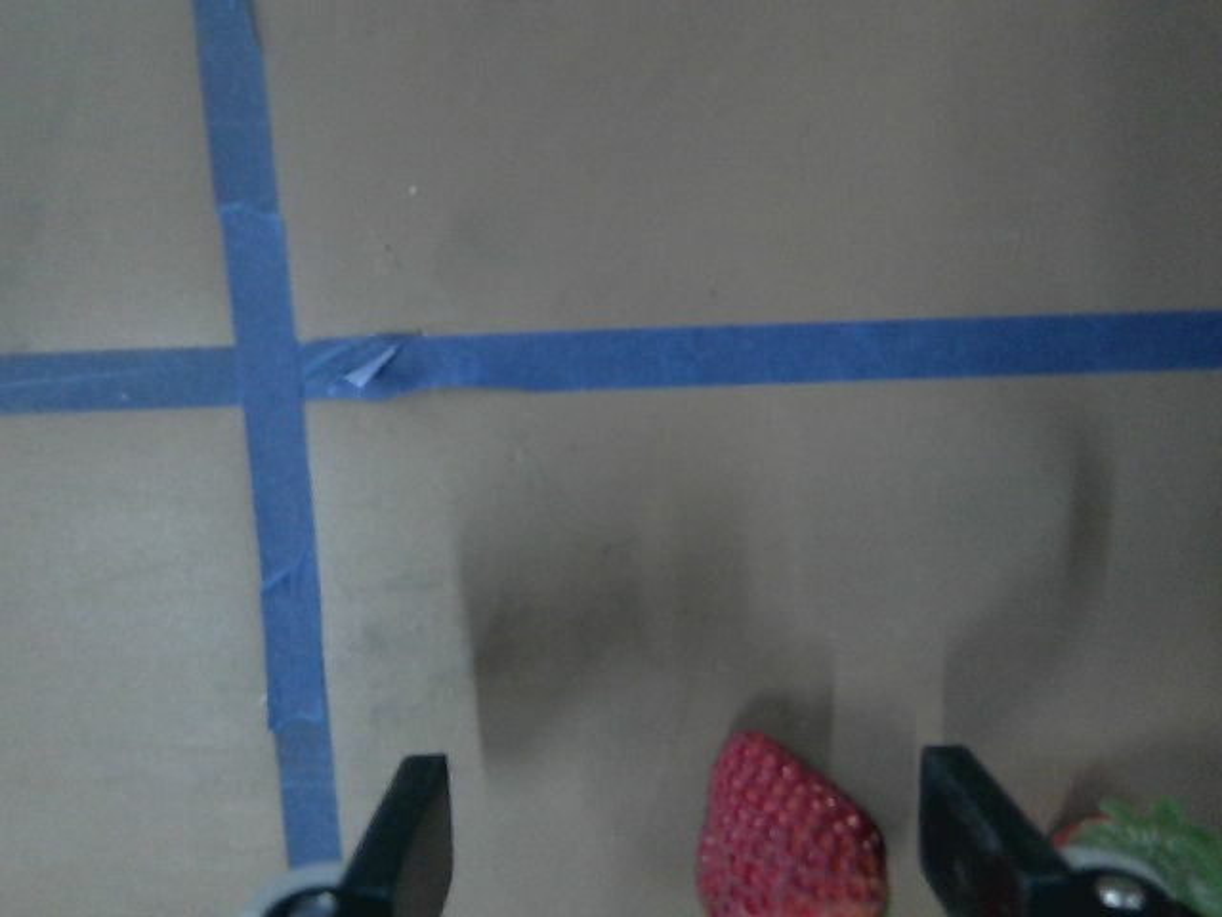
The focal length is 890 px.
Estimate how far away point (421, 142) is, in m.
0.14
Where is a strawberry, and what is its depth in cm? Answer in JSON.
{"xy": [791, 849], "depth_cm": 13.9}
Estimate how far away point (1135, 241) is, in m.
0.14
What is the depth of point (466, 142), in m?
0.14
